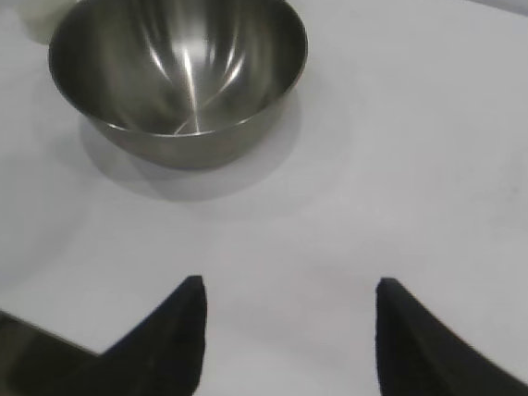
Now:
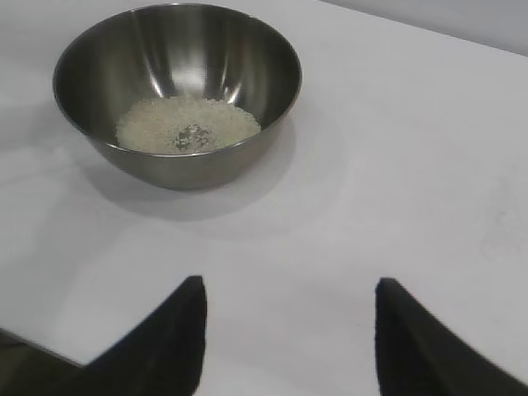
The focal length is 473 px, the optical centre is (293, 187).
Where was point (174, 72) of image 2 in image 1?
[174, 44]
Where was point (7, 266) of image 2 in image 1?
[11, 250]
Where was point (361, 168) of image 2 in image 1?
[370, 143]
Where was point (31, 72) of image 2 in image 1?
[27, 46]
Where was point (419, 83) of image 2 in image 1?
[431, 50]
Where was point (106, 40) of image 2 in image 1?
[102, 11]
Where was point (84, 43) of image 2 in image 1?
[79, 16]
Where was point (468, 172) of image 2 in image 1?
[482, 145]
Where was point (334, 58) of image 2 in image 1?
[342, 25]
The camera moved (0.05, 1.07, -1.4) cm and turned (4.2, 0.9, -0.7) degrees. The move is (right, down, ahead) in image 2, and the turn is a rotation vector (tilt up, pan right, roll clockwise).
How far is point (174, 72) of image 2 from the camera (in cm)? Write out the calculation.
In image 1: (174, 44)
Lens distortion: small
Without the rotation = (174, 44) rotated by (-4.2, -0.9, 0.7) degrees = (170, 79)
Shift in y = 79 - 72 = 7 px, too small to triangulate
Depth by eye ≈ 50.6 cm
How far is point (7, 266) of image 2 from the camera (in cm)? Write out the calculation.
In image 1: (11, 250)
Lens distortion: small
Without the rotation = (11, 250) rotated by (-4.2, -0.9, 0.7) degrees = (-4, 283)
Shift in y = 283 - 266 = 17 px
Pixels from centre = 283 - 187 = 96 px
Depth = (focal length × move down - pixels from centre × move ahead) / shift = (473 × 1.07 - 96 × (-1.4)) / 17 = (506.11 - (-134.4)) / 17 = 640.51 / 17 = 37.7 cm
